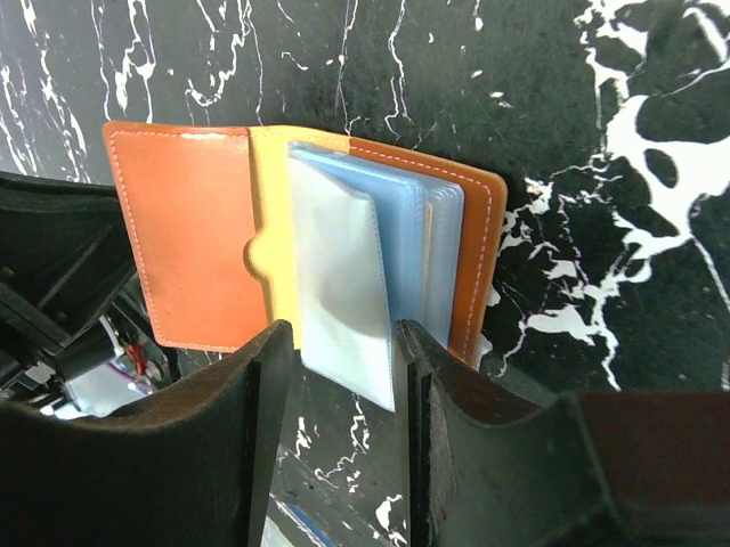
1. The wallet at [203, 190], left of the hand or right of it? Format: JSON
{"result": "left"}
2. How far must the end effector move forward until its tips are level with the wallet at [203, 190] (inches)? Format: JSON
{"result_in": 2.1}
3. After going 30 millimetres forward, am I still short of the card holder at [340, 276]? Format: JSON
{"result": false}
